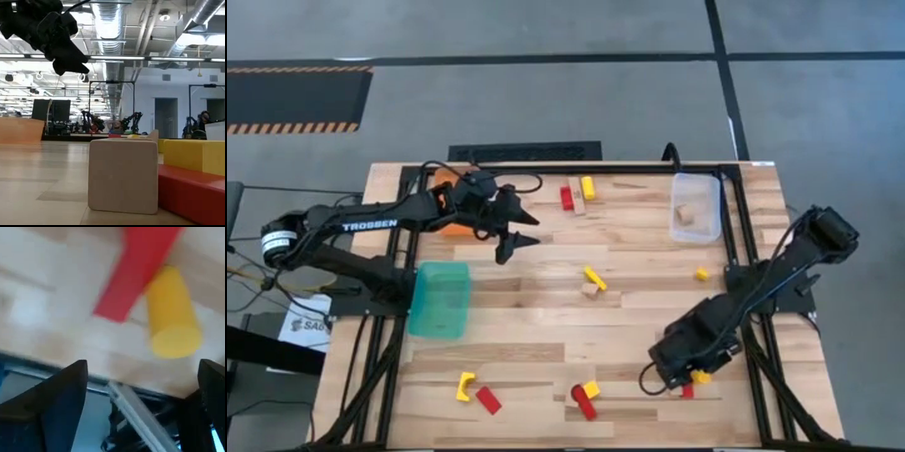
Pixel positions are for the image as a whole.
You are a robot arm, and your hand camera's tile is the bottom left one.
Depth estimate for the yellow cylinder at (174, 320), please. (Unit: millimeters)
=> about 126 millimeters
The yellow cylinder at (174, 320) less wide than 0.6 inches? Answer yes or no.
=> no
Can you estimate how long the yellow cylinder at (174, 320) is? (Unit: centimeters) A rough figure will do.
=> about 6 centimeters
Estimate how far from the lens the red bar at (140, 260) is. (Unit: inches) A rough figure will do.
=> about 6 inches
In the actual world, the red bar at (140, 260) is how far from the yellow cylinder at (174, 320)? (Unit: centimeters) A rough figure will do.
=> about 5 centimeters
